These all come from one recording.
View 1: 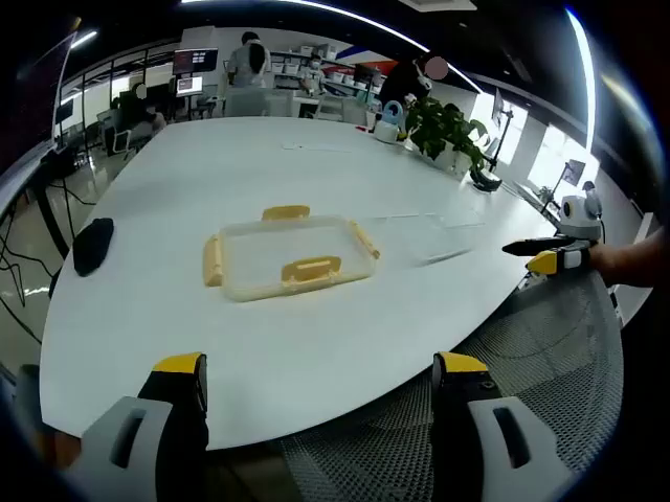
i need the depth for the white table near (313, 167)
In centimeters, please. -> The white table near (313, 167) appears at a camera distance of 47.4 cm.
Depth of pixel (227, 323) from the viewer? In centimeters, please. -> Along the camera's viewing axis, pixel (227, 323) is 17.5 cm out.
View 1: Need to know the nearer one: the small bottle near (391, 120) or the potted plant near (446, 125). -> Of the two, the small bottle near (391, 120) and the potted plant near (446, 125), the one nearest the camera is the potted plant.
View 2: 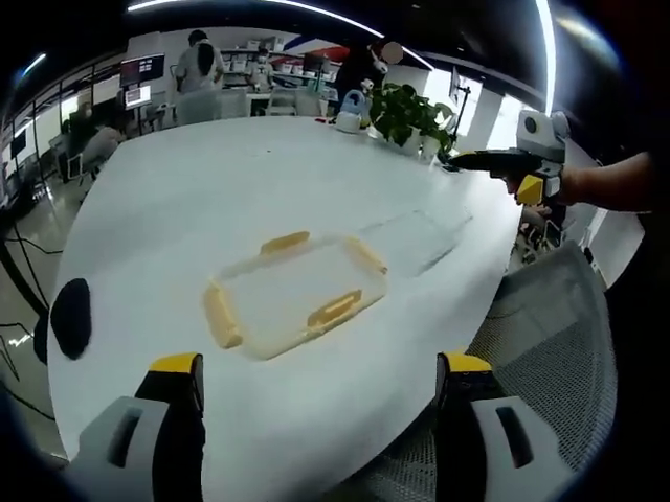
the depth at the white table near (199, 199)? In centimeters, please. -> The white table near (199, 199) lies at roughly 32.7 cm from the camera.
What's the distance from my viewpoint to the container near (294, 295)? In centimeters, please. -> The estimated depth of the container near (294, 295) from the camera is 22.8 cm.
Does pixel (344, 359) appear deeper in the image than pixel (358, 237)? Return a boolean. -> False
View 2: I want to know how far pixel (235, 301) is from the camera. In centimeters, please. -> The camera sees pixel (235, 301) at a depth of 20.7 cm.
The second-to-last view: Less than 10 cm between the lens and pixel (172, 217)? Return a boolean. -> False
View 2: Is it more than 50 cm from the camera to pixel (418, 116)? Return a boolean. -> True
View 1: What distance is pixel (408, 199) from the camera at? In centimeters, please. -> Measured from the camera, pixel (408, 199) is 45.2 cm away.
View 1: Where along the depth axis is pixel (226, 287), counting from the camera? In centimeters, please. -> Pixel (226, 287) lies at roughly 20.2 cm from the camera.
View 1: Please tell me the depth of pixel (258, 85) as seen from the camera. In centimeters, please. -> Measured from the camera, pixel (258, 85) is 184.6 cm away.
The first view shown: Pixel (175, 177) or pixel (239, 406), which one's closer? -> Looking at pixel (239, 406) and pixel (175, 177), what sits nearer the lens is pixel (239, 406).
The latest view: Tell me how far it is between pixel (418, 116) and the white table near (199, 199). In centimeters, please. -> Straight-line distance, pixel (418, 116) to the white table near (199, 199): 78.1 cm.
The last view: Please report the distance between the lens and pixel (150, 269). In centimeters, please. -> The estimated depth of pixel (150, 269) from the camera is 20.5 cm.
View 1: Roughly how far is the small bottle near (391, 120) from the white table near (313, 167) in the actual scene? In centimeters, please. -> distance from the small bottle near (391, 120) to the white table near (313, 167) is roughly 67.2 cm
